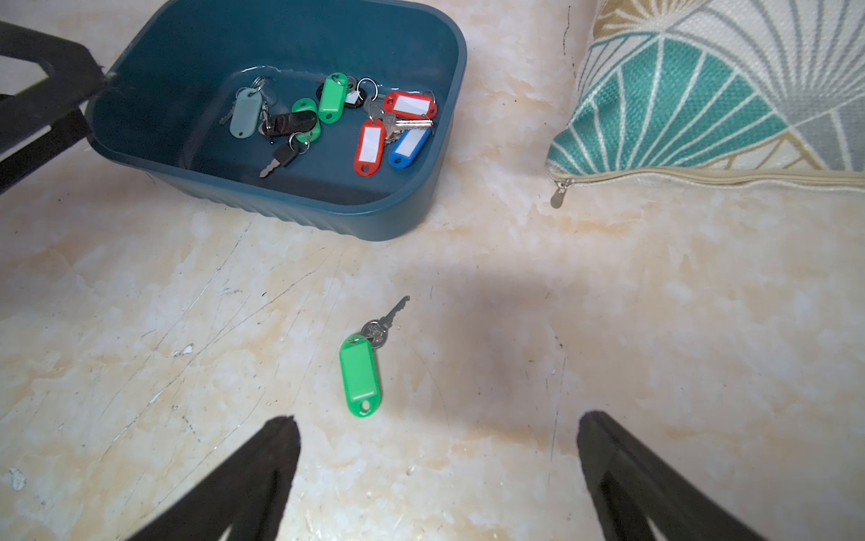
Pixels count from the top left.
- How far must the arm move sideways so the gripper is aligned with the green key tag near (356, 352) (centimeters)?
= 5.5 to the left
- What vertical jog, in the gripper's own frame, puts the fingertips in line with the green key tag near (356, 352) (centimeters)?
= 5.2 down
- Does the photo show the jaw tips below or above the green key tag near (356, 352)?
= below
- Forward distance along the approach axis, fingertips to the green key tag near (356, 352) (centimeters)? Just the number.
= 9.6
